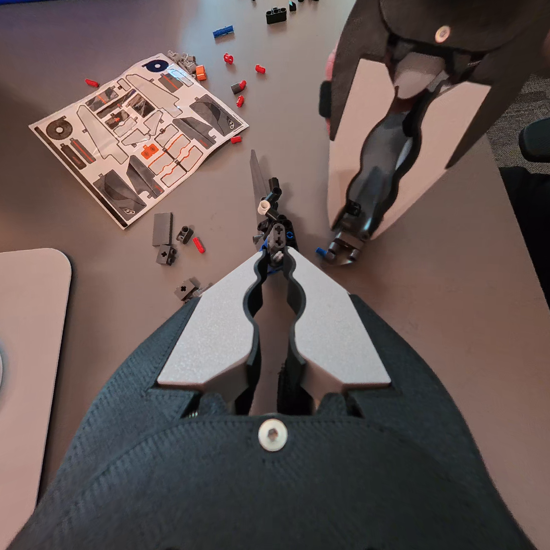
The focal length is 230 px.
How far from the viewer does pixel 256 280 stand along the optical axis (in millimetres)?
104

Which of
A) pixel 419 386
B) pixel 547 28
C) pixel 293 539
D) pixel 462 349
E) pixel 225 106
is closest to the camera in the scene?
pixel 293 539

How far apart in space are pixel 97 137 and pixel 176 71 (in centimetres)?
11.3

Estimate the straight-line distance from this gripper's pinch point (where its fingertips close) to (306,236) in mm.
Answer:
59

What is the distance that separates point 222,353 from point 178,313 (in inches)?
1.08

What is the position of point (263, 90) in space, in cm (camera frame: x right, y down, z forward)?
(-1.3, -19.5, 24.4)

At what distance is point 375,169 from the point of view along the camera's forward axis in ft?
0.694

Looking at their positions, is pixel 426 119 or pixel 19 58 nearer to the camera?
pixel 426 119

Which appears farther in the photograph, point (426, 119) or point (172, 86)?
point (172, 86)

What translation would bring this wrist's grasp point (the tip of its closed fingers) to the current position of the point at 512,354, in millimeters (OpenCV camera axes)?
(171, 73, 15)

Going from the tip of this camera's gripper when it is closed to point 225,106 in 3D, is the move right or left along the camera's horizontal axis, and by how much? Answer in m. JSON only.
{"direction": "left", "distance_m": 0.051}

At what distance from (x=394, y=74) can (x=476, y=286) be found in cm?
16.1

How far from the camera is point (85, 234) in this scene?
21.9 centimetres

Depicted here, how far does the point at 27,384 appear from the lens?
0.608 feet

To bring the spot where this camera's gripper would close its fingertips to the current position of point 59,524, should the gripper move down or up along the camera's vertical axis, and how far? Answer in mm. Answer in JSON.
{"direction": "down", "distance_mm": 57}

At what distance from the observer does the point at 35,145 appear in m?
0.250

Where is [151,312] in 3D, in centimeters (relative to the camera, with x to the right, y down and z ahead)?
(-10.4, 3.2, 19.5)

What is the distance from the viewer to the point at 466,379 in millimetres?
165

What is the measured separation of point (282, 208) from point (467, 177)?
0.164 m

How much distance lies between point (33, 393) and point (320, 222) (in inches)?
10.70

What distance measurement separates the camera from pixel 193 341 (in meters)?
0.075

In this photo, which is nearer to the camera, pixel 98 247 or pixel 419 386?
pixel 419 386

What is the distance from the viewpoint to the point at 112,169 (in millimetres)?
229

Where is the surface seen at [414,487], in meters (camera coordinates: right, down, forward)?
(0.025, 0.039, 0.042)

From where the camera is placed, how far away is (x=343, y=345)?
0.242 ft

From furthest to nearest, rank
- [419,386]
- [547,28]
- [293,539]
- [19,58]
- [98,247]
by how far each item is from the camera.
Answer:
[19,58] → [98,247] → [547,28] → [419,386] → [293,539]

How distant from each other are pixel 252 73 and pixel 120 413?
1.048ft
